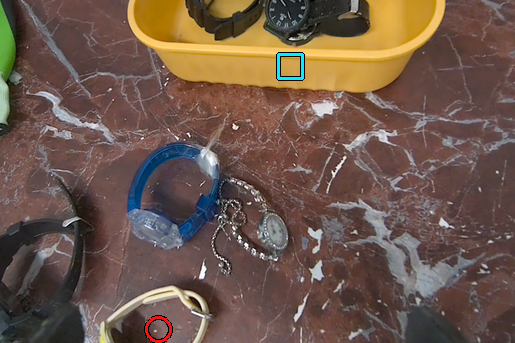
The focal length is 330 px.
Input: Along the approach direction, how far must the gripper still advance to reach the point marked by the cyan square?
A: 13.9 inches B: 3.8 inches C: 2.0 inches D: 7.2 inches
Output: D: 7.2 inches
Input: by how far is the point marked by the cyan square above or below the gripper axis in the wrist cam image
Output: up by 0.7 inches
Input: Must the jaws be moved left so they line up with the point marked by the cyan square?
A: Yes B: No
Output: B: No
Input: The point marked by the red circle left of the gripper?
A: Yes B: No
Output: A: Yes
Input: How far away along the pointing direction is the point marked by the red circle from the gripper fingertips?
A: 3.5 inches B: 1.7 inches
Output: A: 3.5 inches
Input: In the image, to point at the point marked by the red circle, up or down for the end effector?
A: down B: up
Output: A: down
